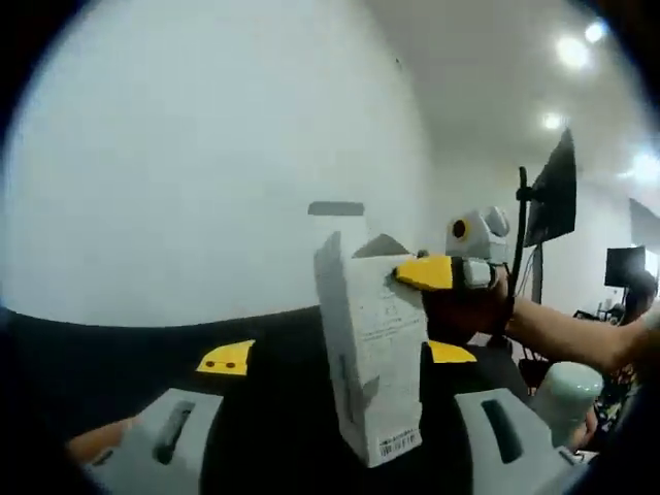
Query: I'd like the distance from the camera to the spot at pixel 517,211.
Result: It's roughly 1738 mm from the lens.
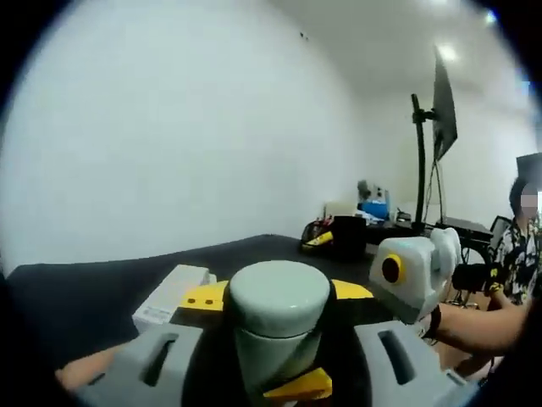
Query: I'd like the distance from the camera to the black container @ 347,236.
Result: It's roughly 559 mm from the lens.
